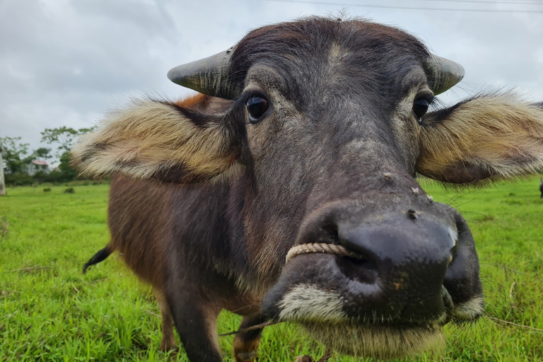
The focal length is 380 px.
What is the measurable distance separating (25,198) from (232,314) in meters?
22.4

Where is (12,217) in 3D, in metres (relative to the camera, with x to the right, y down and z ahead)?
(-8.04, 1.13, 11.83)

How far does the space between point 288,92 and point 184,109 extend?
848mm

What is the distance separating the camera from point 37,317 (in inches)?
149

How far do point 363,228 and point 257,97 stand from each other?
1.22 meters

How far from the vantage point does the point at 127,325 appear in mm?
3750

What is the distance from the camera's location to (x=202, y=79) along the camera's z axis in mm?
2707

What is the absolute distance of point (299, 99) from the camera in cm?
196

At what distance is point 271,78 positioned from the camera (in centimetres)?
207

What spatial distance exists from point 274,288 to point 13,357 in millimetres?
2822

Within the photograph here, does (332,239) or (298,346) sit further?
(298,346)

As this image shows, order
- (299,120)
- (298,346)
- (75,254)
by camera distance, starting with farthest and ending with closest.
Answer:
1. (75,254)
2. (298,346)
3. (299,120)

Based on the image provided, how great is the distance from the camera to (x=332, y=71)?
6.64 ft

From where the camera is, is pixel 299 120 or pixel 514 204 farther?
pixel 514 204

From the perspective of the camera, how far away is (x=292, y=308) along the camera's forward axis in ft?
4.25

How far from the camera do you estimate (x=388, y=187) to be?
4.51 ft

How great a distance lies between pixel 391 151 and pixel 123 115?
1.76 meters

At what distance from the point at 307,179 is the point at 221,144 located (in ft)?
3.22

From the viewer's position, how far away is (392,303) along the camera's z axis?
115 cm

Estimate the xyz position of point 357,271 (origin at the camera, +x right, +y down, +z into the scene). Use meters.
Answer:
(0.27, 0.28, 1.19)

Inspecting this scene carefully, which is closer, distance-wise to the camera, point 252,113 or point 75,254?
point 252,113

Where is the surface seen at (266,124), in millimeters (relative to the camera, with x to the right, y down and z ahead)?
(-29, -308, 2090)

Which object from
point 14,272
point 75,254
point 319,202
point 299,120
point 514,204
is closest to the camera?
point 319,202
